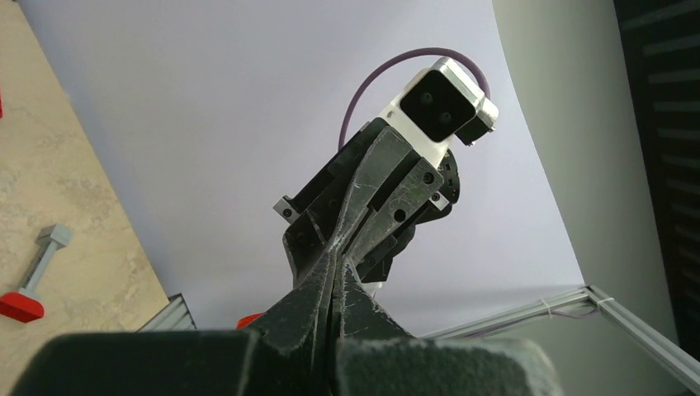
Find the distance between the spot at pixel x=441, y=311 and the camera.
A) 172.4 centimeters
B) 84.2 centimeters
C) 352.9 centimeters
B

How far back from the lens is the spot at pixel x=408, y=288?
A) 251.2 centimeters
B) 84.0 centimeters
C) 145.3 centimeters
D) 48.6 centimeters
B

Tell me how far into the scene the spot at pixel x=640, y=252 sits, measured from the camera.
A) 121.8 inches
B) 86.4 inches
B

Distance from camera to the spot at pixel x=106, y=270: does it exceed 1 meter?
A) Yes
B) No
B

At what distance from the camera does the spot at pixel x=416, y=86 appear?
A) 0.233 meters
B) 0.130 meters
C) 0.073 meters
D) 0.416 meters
A

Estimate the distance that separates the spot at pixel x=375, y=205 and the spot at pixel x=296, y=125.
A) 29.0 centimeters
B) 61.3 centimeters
B

